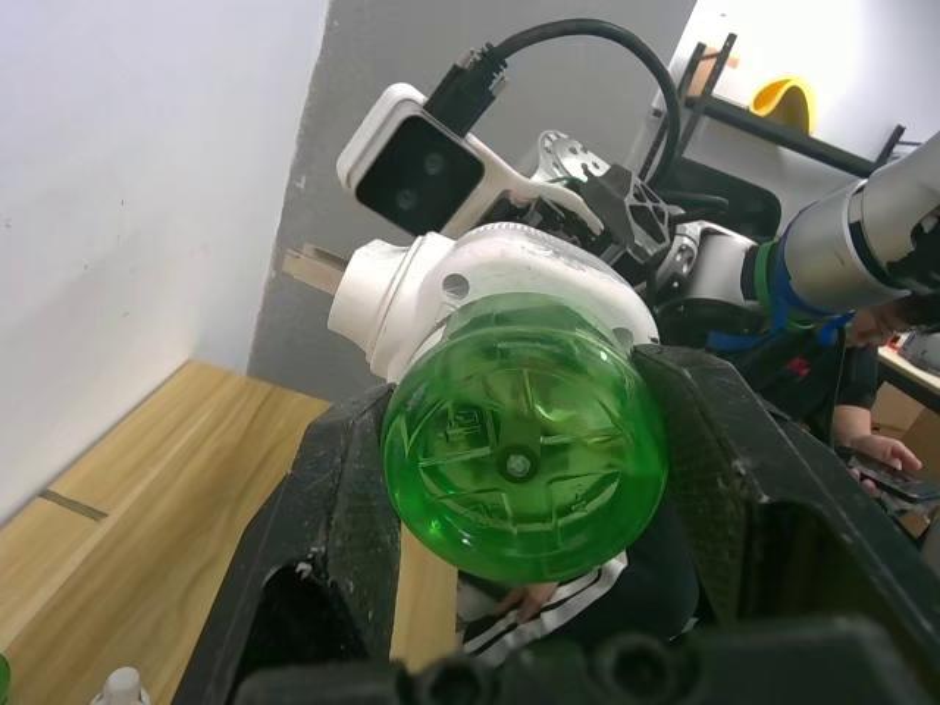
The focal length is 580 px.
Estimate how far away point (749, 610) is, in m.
0.07
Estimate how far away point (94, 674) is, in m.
0.27
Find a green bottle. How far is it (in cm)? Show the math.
Location: (523, 439)
Opposite edges: (419, 361), (639, 531)
Apparent span = √((639 − 419)² + (531 − 361)²) = 278 px
Physical span ≈ 4.3 cm
Depth = focal length × physical span ÷ apparent span = 580 × 4.3 ÷ 278 = 9.0 cm
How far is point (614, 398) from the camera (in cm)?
8.4
